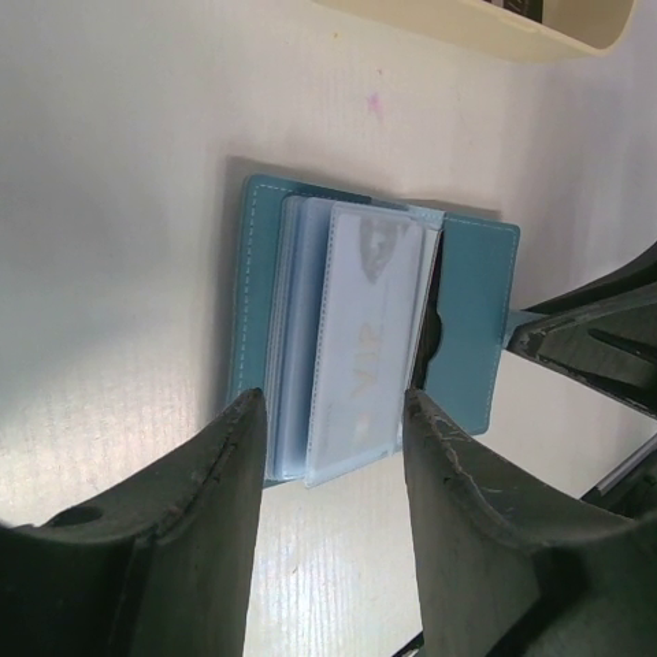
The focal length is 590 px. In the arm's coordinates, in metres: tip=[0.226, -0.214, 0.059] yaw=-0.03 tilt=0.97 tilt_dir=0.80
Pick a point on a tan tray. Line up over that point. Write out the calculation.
Tan tray: at (544, 44)
Where the gripper would land: (214, 359)
Error right in the picture: about 0.129 m
Error up in the picture: about 0.107 m
Picture right, in the arm's axes = (cos(yaw), sin(yaw)) = (cos(-0.03), sin(-0.03)) = (1.000, -0.030)
Picture up, in the arm's axes = (-sin(yaw), cos(yaw)) = (0.030, 1.000)
Move = error right * picture right + error up * picture up = 0.129 * (1.000, -0.030) + 0.107 * (0.030, 1.000) = (0.132, 0.103) m
Target = tip + move = (0.226, -0.214) + (0.132, 0.103) = (0.358, -0.111) m
Length of the move = sqrt(0.132^2 + 0.103^2) = 0.167 m
Lined up before the move (within 0.02 m)? 0.167 >= 0.02, so no
